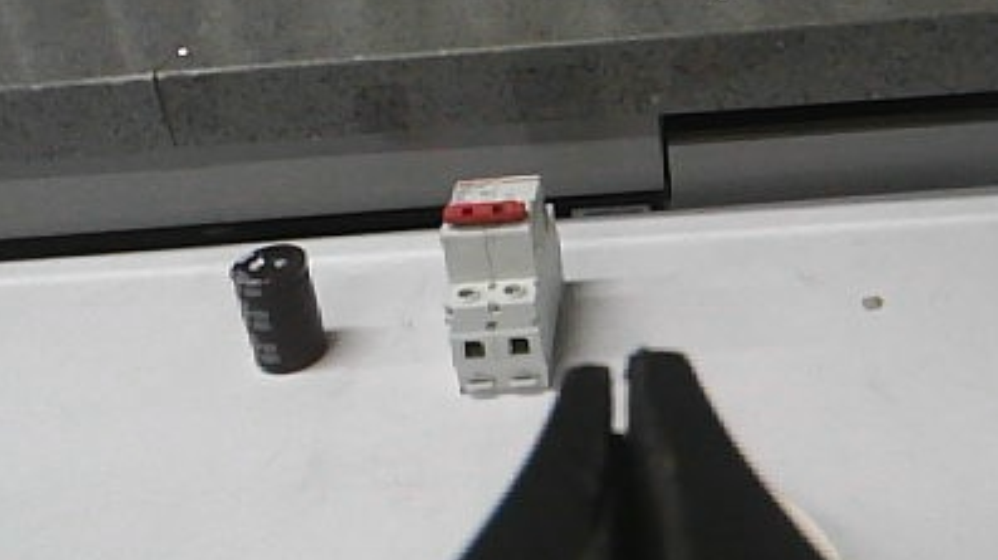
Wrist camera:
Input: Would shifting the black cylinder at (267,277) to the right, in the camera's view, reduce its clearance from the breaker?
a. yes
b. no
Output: a. yes
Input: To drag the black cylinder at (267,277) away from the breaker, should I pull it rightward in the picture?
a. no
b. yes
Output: a. no
